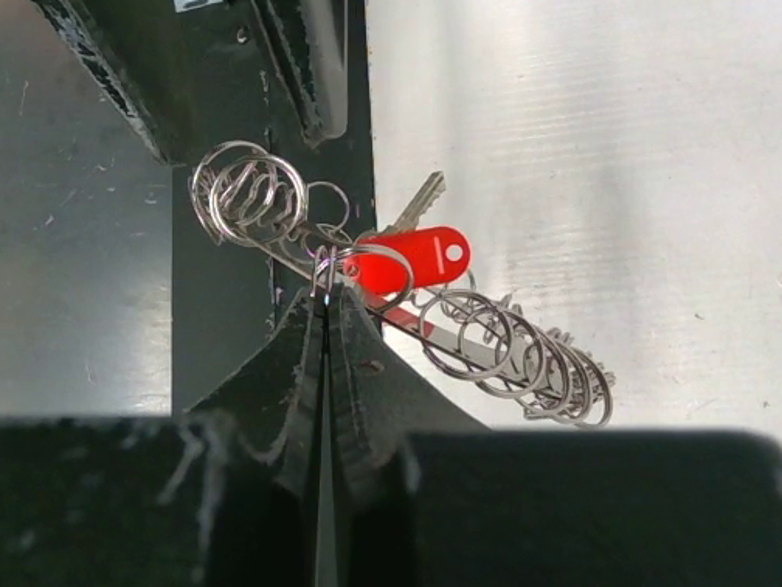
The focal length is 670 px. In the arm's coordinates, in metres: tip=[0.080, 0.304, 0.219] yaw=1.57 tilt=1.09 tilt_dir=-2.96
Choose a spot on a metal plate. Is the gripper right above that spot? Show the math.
Metal plate: at (681, 22)
Going straight down, the gripper lands at: (465, 325)
Gap right in the picture ≈ 0.114 m
Gap up in the picture ≈ 0.147 m
Picture right, in the arm's axes = (cos(yaw), sin(yaw)) = (cos(1.57), sin(1.57)) = (0.001, 1.000)
Picture up, in the arm's axes = (-sin(yaw), cos(yaw)) = (-1.000, 0.001)
Move = gap right · picture right + gap up · picture up = 0.114 · (0.001, 1.000) + 0.147 · (-1.000, 0.001) = (-0.147, 0.114) m
Goal = tip + move = (0.080, 0.304) + (-0.147, 0.114) = (-0.067, 0.418) m
Distance to move = √((-0.147)² + 0.114²) = 0.186 m
Lined up (within 0.02 m)? 0.186 ≥ 0.02, so no
